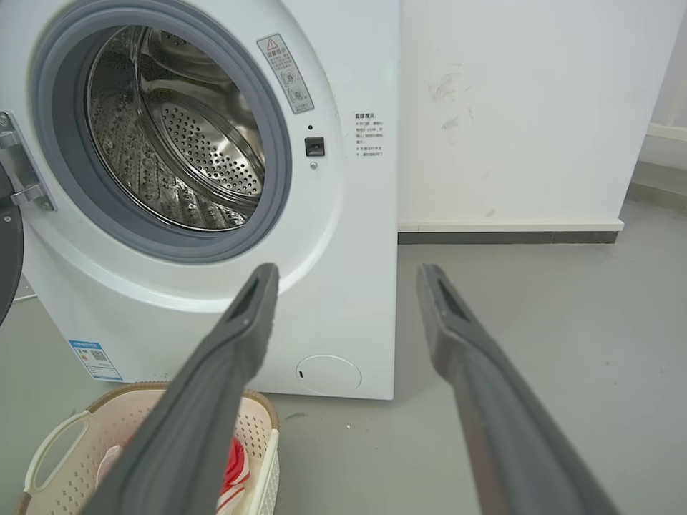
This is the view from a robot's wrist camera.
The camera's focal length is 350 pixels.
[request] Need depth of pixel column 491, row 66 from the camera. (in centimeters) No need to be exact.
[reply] Around 86 cm.
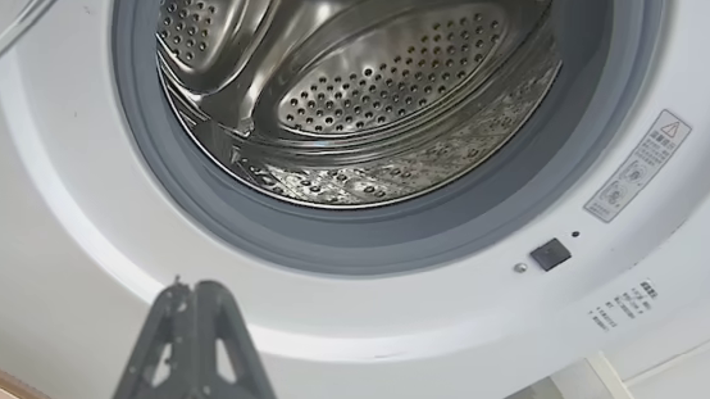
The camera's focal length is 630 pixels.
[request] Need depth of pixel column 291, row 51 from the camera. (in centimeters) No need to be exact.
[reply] Around 82 cm.
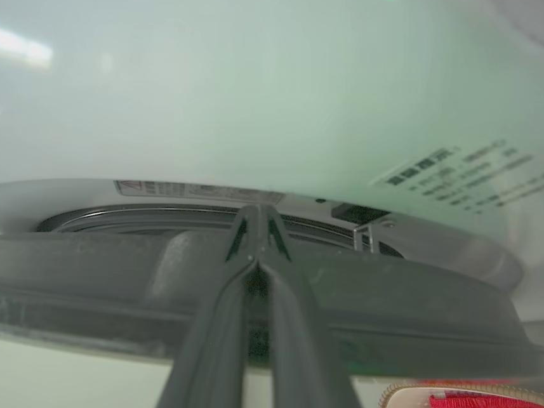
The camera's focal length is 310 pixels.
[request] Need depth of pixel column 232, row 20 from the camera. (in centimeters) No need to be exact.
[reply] Around 6 cm.
